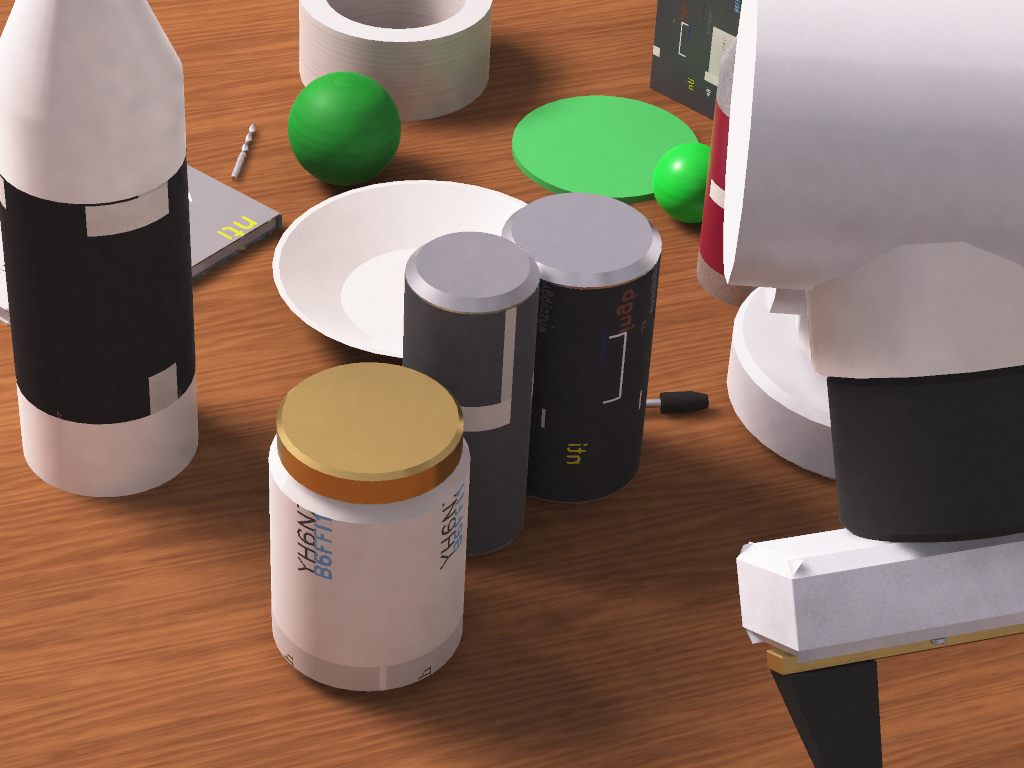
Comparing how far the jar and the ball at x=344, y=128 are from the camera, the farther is the ball.
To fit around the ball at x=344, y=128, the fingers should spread 6 cm.
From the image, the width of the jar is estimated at 7 cm.
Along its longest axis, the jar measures 13 cm.
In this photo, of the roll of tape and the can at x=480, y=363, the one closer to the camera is the can.
